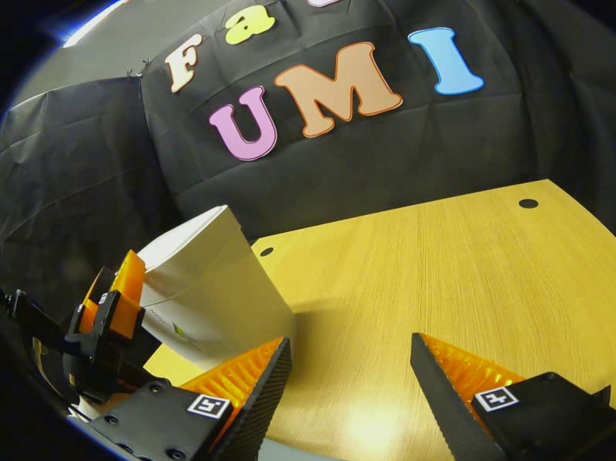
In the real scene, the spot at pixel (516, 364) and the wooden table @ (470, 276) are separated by 0.212 m, point to point.
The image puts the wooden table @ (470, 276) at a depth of 0.374 m.
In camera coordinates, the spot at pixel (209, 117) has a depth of 0.937 m.
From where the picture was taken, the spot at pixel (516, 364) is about 0.187 m away.
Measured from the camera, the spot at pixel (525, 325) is 0.228 m away.
